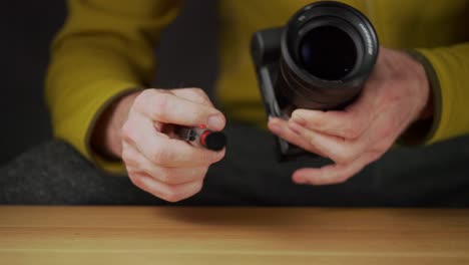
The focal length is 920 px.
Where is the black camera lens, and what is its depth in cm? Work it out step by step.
Position in the image: (328, 53)
Endpoints: (300, 43), (356, 62)
Apparent size = √((356 - 300)² + (62 - 43)²) = 59 px
Physical size ≈ 5.6 cm
Depth = focal length × physical size / apparent size = 920 × 5.6 / 59 = 87.3 cm
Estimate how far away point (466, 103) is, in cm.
101.6
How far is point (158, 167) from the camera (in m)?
0.907
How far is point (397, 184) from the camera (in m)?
1.217
